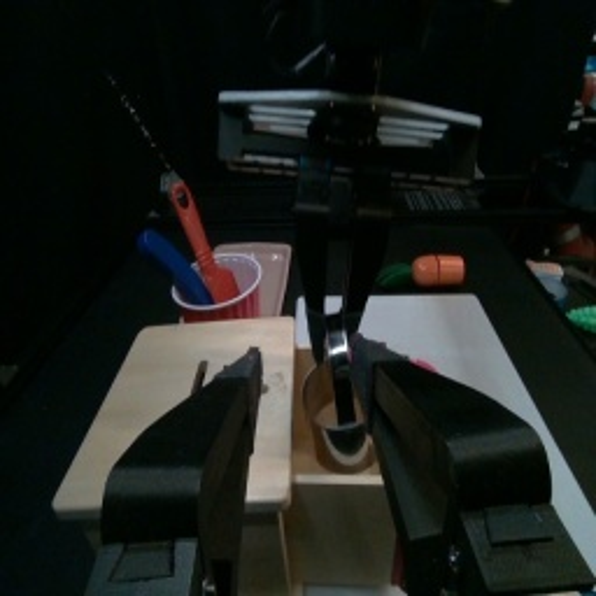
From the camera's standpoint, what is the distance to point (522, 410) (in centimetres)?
44.1

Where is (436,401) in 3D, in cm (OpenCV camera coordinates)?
(3.4, 1.9, 8.9)

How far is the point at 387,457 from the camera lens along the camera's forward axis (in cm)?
11.5

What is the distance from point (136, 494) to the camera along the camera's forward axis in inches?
2.76

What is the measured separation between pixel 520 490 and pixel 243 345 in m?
0.25

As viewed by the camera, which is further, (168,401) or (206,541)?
(168,401)

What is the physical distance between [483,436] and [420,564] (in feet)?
0.14

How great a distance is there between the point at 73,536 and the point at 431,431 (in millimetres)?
407

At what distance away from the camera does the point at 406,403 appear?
9.4cm

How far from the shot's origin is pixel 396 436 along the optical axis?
0.384 feet

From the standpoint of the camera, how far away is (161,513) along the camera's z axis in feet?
0.23

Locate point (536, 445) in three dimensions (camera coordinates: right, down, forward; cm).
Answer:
(4.8, 2.3, 7.3)

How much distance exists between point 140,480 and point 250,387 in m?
0.05

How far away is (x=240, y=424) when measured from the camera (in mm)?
108

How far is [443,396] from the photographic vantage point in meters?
0.09

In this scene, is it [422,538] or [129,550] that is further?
[422,538]

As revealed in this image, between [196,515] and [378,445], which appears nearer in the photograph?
[196,515]

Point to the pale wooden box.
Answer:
(168, 382)

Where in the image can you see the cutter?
(345,434)
